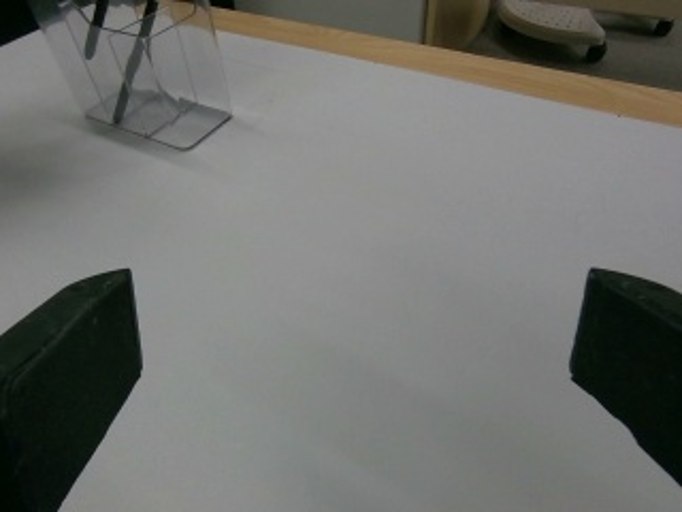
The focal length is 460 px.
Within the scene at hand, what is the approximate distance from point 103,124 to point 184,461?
0.30 m

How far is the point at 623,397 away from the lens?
0.291 feet

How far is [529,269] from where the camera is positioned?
0.26m

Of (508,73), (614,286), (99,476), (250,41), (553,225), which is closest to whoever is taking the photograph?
(614,286)

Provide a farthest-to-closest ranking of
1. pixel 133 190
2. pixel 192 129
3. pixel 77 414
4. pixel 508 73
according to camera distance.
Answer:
pixel 508 73 → pixel 192 129 → pixel 133 190 → pixel 77 414

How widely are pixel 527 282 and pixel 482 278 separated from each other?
23mm

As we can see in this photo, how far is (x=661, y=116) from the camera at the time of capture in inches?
15.18

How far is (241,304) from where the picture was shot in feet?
0.80

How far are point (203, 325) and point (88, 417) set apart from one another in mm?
166

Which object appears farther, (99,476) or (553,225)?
(553,225)

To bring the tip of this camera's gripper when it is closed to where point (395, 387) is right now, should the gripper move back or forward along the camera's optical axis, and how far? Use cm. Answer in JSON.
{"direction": "forward", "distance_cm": 9.8}

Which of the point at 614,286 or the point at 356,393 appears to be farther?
the point at 356,393

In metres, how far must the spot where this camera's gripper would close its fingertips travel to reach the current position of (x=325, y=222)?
0.17

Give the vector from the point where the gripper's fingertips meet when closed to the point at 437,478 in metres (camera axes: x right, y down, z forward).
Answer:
(0.036, 0.081, 0.071)

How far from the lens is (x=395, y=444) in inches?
7.59

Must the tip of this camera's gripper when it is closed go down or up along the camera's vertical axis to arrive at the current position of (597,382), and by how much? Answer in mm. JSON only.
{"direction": "down", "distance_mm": 19}

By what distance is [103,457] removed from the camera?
0.19 m

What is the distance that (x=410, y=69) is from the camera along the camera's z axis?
41.3 cm

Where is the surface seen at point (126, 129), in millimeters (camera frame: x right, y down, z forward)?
(-172, -101, 359)

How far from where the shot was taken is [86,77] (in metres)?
0.34

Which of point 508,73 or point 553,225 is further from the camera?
point 508,73

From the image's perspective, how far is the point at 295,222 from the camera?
28.5 centimetres

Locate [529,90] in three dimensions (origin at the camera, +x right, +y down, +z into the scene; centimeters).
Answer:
(16.7, -14.7, 42.0)

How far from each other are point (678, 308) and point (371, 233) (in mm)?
201

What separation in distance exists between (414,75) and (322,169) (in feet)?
0.49

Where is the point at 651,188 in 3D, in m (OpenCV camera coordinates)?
(0.191, -0.041, 0.296)

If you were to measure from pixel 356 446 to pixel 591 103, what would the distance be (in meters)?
0.36
